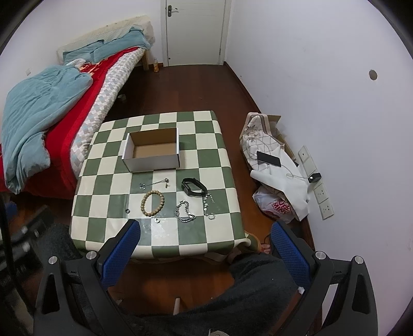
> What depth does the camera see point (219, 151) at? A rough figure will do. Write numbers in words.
twenty-two inches
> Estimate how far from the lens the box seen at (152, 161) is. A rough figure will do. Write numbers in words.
nineteen inches
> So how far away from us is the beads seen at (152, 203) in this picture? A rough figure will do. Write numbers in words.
eighteen inches
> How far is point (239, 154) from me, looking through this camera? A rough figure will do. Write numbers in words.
forty-five inches
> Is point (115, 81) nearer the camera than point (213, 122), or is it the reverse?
point (213, 122)
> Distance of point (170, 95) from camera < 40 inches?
nope
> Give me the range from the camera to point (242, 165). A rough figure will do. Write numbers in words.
forty-three inches
